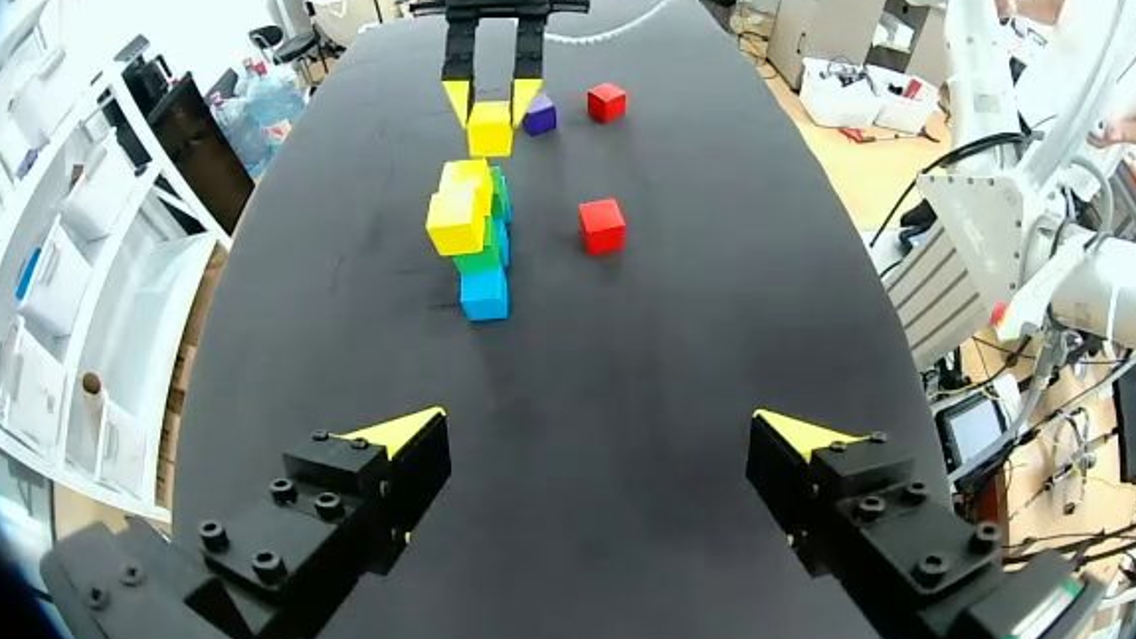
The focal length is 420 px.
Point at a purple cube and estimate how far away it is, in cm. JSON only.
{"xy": [541, 117], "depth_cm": 41.8}
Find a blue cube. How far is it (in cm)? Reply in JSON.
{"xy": [483, 289], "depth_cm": 28.7}
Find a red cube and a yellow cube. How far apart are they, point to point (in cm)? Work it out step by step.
Red cube: pixel (602, 220), depth ≈ 32.6 cm
Yellow cube: pixel (491, 117), depth ≈ 28.0 cm
Difference across the image ≈ 10.7 cm
Depth difference = 32.6 − 28.0 = 4.6 cm
Total distance = √(difference across the image² + depth difference²) = √(10.7² + 4.6²) = 11.6 cm
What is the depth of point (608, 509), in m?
0.233
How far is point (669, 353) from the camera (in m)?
0.296
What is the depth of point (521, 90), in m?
0.279
